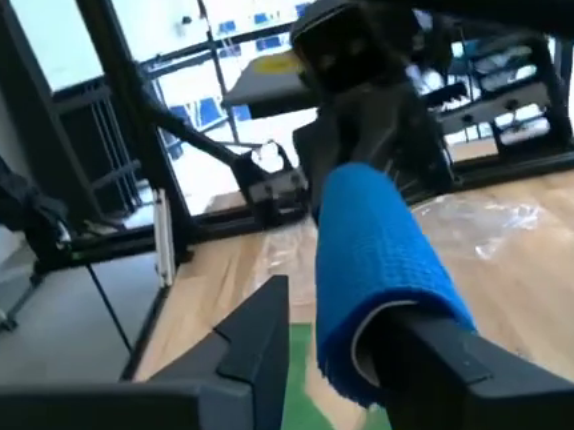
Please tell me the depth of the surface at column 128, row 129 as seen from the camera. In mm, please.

approx. 635 millimetres

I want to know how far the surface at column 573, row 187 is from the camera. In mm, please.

approx. 601 millimetres

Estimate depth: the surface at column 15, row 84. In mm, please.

approx. 2366 millimetres

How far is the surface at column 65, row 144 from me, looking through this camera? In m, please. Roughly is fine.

approx. 2.47 metres

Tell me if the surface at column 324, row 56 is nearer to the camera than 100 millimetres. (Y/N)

N

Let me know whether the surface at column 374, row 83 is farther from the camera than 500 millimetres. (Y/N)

N

